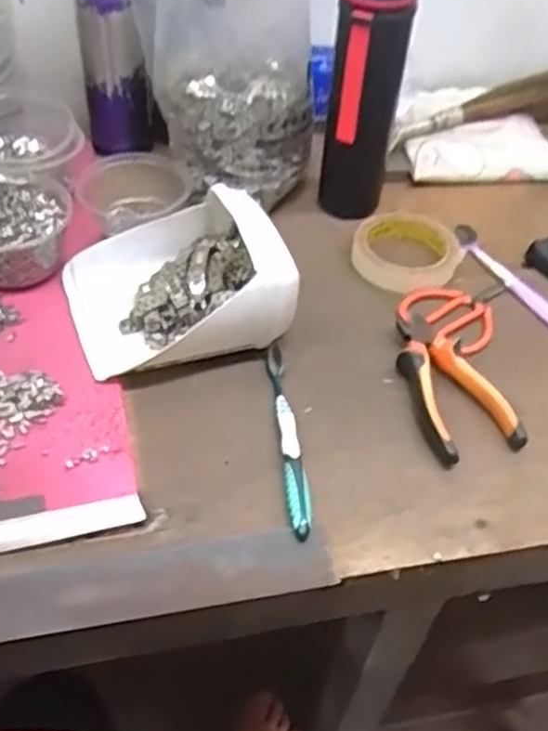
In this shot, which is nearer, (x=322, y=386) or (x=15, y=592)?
(x=15, y=592)

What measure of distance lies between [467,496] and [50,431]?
1.031ft

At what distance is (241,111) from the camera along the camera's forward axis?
69.3cm

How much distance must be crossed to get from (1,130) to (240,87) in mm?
237

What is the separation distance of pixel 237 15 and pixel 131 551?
503 mm

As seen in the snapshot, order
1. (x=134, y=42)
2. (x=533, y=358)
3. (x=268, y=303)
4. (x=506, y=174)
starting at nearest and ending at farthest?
(x=268, y=303) < (x=533, y=358) < (x=134, y=42) < (x=506, y=174)

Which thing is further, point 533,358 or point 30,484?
point 533,358

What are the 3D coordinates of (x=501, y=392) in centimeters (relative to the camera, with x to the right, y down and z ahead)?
(17.9, 2.3, 59.3)

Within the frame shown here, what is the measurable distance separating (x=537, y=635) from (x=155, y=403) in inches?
36.17

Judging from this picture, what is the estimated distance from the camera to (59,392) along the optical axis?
572 millimetres

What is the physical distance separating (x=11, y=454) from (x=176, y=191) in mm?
333

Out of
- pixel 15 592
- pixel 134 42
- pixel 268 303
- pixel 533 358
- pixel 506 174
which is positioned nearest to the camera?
pixel 15 592

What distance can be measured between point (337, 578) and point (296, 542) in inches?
1.43

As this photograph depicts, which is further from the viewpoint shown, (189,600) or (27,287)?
(27,287)

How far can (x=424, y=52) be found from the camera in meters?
0.94

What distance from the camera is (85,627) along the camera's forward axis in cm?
44.8

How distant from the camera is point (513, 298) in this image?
0.69m

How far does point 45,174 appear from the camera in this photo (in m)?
0.70

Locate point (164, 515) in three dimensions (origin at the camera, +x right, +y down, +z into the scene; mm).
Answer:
(-77, 106, 511)

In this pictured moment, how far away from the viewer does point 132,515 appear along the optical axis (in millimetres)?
503

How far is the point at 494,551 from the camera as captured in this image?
512 mm

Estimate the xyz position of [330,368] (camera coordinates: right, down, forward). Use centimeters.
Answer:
(4.6, 0.3, 61.5)

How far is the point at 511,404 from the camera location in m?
0.60
